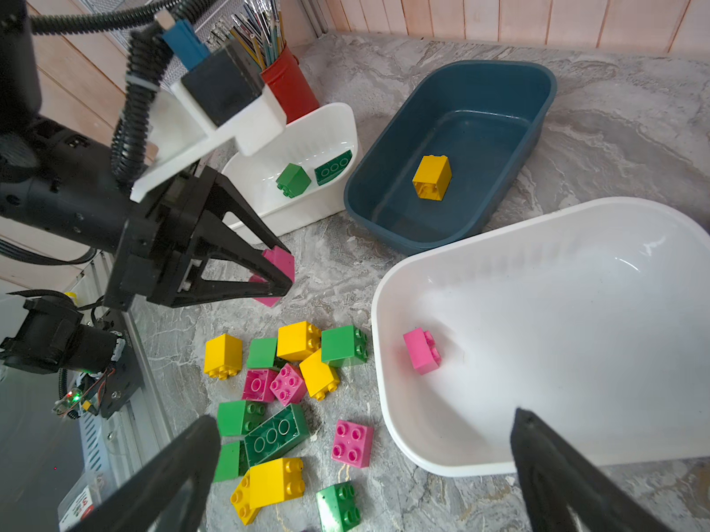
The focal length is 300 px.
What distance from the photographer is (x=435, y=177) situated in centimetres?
34.9

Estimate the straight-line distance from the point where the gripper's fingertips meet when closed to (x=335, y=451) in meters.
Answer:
0.22

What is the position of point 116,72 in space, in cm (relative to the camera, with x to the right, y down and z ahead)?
(-46.6, -35.6, 58.6)

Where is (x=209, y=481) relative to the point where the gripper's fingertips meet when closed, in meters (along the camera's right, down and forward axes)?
(-0.044, 0.010, -0.006)

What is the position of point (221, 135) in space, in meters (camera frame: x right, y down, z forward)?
(-0.067, -0.062, 0.152)

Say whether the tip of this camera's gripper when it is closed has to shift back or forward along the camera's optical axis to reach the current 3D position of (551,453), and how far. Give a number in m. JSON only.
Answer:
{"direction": "back", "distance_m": 0.020}

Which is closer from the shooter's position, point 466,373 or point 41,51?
point 466,373

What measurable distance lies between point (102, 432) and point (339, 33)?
0.86 metres

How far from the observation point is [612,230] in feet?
0.81

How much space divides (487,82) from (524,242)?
22.2 cm

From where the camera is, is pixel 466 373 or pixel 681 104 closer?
pixel 466 373

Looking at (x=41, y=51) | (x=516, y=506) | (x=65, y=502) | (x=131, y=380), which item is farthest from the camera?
(x=41, y=51)

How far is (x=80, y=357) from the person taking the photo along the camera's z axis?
447mm

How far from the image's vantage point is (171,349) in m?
0.46

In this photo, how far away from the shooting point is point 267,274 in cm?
21.3

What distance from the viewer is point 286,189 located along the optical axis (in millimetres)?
472

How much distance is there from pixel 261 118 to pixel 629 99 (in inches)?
16.28

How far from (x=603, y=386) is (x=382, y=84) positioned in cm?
52.4

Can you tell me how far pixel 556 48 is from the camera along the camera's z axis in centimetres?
43.8

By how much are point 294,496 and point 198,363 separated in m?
0.23

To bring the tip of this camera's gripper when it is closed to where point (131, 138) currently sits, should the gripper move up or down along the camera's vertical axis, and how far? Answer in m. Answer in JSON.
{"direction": "up", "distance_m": 0.105}

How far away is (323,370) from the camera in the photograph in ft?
1.06

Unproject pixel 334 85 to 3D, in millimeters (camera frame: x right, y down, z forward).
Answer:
(-41, -345, 601)

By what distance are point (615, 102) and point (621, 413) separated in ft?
1.04

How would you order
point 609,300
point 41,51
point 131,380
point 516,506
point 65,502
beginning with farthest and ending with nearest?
point 41,51 → point 131,380 → point 65,502 → point 609,300 → point 516,506

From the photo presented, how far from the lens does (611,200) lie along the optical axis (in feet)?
0.75

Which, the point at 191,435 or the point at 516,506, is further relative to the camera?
the point at 516,506
